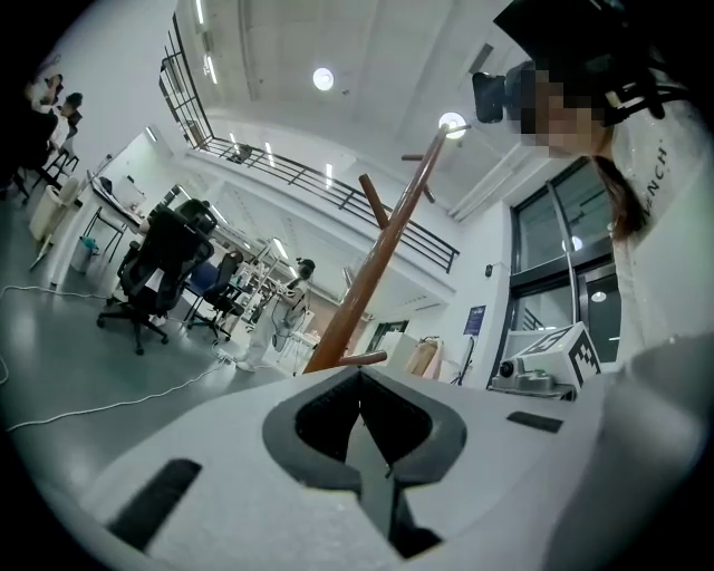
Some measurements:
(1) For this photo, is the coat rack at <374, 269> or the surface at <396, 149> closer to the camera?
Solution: the coat rack at <374, 269>
